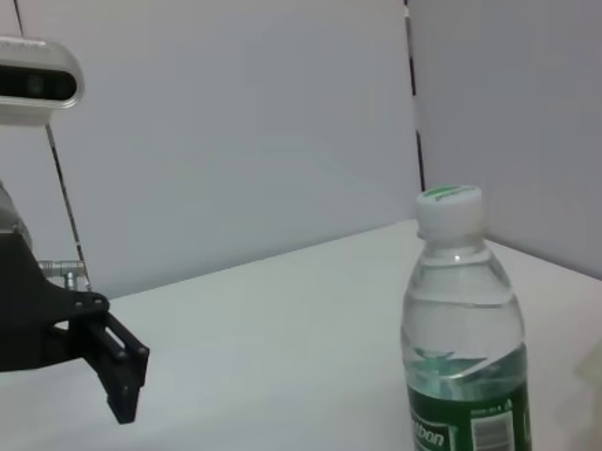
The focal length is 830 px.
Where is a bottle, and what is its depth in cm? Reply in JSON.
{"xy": [462, 333], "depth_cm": 39.8}
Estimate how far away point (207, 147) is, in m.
0.892
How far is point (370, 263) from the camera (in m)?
0.863
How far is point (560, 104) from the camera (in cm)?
71.7
